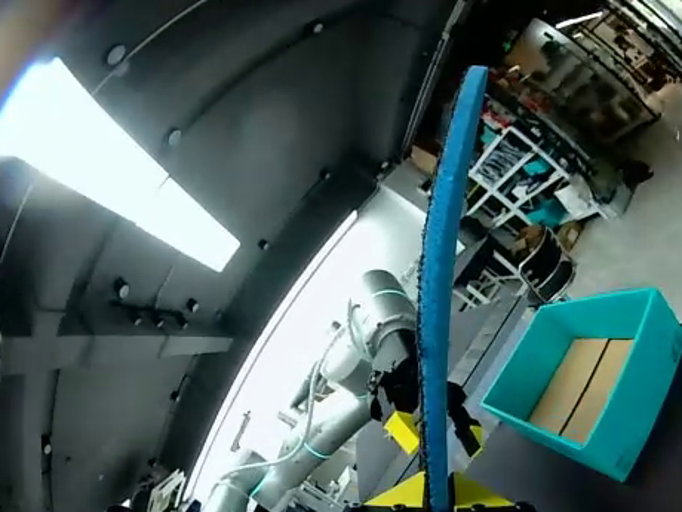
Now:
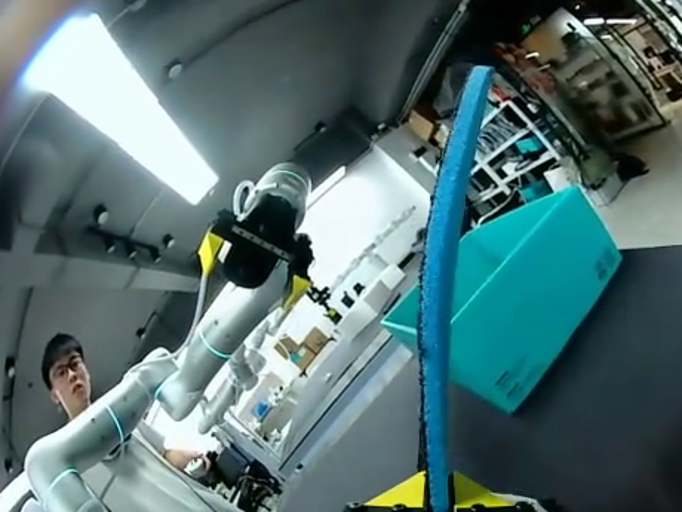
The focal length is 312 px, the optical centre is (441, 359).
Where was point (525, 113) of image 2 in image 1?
[528, 136]
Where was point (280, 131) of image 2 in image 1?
[286, 183]
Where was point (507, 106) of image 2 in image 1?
[510, 131]
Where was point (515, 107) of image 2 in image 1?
[517, 132]
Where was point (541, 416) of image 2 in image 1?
[648, 482]
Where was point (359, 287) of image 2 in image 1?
hidden
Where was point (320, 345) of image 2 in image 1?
hidden
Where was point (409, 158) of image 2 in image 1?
[418, 192]
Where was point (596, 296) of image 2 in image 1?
[673, 375]
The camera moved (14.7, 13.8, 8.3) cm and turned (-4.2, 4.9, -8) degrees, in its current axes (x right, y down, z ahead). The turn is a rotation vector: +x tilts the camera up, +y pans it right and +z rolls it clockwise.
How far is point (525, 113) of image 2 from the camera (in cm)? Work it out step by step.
In image 1: (528, 136)
Lens distortion: too large to triangulate
Estimated depth ~ 226.2 cm
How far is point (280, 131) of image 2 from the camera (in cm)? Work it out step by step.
In image 1: (286, 183)
Lens distortion: too large to triangulate
Estimated depth ~ 293.6 cm
